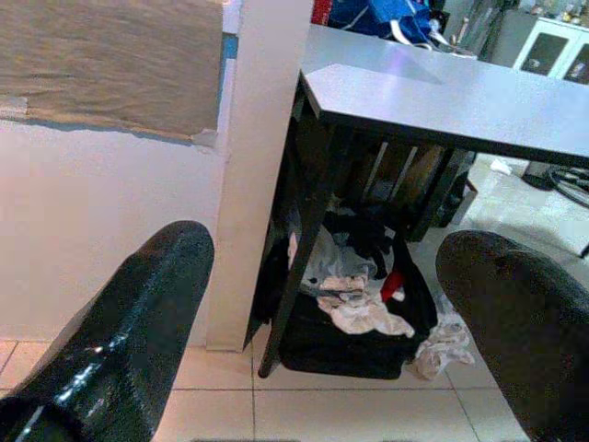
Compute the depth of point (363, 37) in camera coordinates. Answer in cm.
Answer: 94.2 centimetres
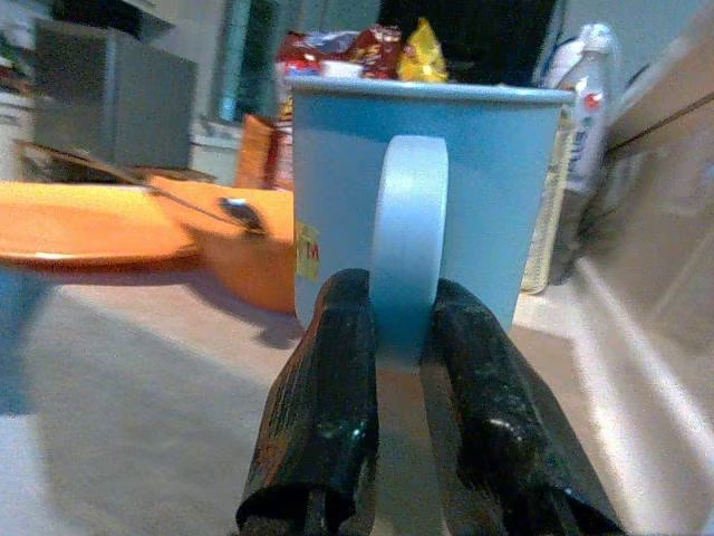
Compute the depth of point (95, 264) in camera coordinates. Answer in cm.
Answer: 27.1 centimetres
